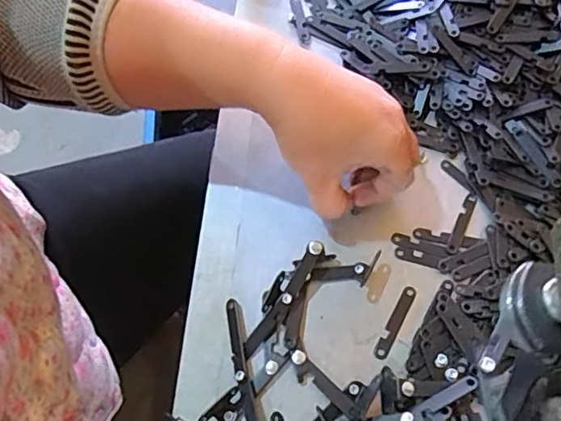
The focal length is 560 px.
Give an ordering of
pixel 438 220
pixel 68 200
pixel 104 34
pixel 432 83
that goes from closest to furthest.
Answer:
pixel 104 34
pixel 438 220
pixel 432 83
pixel 68 200

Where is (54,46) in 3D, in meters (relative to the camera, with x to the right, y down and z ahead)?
(-0.128, -0.093, 0.328)

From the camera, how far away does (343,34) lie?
458 mm

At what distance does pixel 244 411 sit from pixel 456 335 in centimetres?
13.9

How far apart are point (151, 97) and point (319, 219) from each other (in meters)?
0.135

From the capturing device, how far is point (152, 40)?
32.6cm

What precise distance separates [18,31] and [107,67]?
51 mm

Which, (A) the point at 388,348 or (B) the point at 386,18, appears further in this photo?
(B) the point at 386,18

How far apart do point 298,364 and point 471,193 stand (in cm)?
17.6

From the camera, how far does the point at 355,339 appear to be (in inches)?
13.95

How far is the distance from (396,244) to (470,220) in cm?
5.7

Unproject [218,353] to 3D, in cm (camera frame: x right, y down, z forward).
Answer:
(-3.7, 8.7, 34.5)

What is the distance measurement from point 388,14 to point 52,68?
0.267 metres

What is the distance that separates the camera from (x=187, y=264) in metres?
0.535

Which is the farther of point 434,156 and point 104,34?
point 434,156

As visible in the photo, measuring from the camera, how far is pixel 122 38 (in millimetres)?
328

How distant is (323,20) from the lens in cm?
46.8

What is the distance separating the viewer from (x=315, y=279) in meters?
0.371

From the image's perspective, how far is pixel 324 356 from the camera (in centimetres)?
34.6

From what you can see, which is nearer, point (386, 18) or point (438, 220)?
point (438, 220)

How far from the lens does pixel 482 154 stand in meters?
0.411

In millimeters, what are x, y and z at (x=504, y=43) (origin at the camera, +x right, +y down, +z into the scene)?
(177, -132, 437)

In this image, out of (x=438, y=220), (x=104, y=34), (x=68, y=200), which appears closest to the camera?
(x=104, y=34)
